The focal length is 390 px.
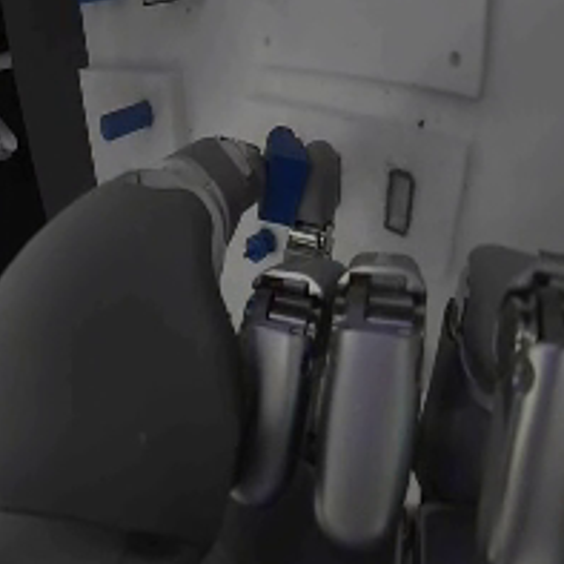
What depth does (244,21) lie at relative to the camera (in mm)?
190

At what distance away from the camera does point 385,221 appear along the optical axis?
0.574 feet

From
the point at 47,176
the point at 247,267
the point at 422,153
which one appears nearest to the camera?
the point at 422,153

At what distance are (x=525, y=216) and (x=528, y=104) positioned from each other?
35 mm

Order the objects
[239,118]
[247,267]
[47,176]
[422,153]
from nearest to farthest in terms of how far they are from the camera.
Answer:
[422,153]
[239,118]
[247,267]
[47,176]

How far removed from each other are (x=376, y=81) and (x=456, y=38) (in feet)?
0.137

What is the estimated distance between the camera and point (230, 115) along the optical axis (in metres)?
0.222

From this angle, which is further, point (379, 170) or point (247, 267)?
point (247, 267)

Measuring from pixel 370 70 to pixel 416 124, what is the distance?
0.087ft

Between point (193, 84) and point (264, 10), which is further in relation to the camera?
point (193, 84)

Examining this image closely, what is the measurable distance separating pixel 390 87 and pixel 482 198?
0.053 m

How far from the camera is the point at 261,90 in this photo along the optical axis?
0.662ft

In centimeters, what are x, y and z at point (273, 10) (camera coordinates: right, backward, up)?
(-0.1, -16.9, 10.4)

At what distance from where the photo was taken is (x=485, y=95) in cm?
13.5

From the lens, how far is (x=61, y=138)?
420 millimetres

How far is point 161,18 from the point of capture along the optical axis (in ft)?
0.747

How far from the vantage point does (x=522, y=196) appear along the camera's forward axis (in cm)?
14.0

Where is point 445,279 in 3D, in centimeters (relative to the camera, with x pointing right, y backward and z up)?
(7.5, -17.4, 0.0)

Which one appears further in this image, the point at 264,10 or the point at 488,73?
the point at 264,10

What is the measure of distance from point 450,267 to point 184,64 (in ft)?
0.612

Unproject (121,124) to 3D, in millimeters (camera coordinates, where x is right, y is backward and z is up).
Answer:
(-107, -238, 85)

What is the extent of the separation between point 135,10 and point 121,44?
35 millimetres

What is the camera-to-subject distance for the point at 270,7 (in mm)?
169
